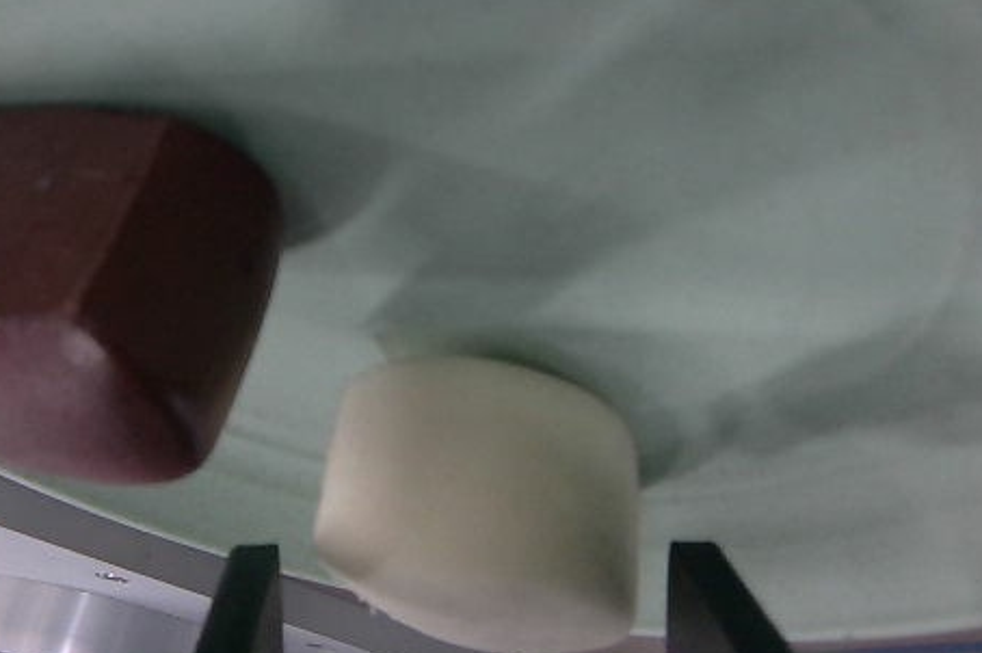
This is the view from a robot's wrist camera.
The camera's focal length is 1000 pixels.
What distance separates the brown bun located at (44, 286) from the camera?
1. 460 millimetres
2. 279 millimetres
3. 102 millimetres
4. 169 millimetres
3. 102 millimetres
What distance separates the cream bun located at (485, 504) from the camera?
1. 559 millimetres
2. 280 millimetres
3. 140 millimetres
3. 140 millimetres
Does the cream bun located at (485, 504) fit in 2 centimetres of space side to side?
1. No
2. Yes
1. No
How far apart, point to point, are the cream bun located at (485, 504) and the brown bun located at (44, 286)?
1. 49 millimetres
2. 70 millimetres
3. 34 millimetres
2. 70 millimetres
